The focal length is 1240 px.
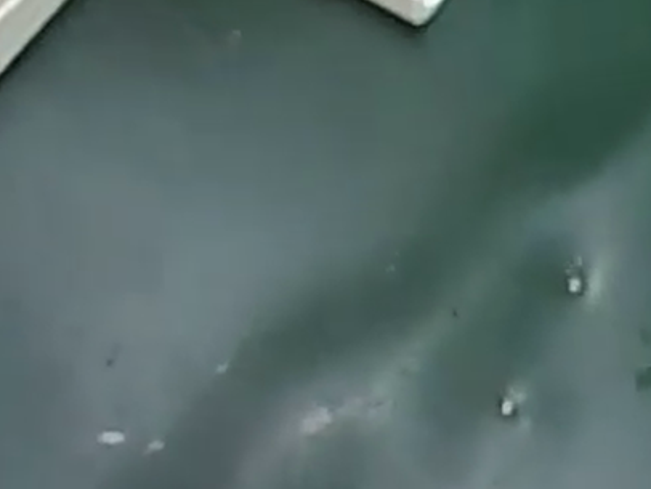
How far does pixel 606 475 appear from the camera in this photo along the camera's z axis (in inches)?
14.25

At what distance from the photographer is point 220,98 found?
16.68 inches

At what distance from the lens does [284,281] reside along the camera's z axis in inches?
15.46

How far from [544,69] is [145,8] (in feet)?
0.47

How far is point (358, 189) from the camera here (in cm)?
40.4

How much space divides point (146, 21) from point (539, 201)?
0.504 feet

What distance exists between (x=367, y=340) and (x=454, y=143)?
7.5 cm

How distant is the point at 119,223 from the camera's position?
40.4cm

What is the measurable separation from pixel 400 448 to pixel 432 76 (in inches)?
5.11

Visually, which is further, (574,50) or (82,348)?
(574,50)

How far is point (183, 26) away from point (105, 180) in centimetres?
6.6

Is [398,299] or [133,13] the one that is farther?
[133,13]

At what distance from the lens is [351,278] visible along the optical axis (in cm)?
39.2

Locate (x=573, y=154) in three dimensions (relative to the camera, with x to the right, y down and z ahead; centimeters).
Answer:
(8.2, -3.0, 40.6)

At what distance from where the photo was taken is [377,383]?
0.38m

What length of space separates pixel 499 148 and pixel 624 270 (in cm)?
5.8

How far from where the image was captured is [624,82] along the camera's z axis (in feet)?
1.37

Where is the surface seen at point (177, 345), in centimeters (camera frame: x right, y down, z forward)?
(-4.5, 3.1, 38.5)

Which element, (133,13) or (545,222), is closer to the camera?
(545,222)

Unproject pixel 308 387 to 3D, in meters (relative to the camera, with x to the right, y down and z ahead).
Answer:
(-0.005, 0.043, 0.377)

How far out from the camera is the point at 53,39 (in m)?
0.44
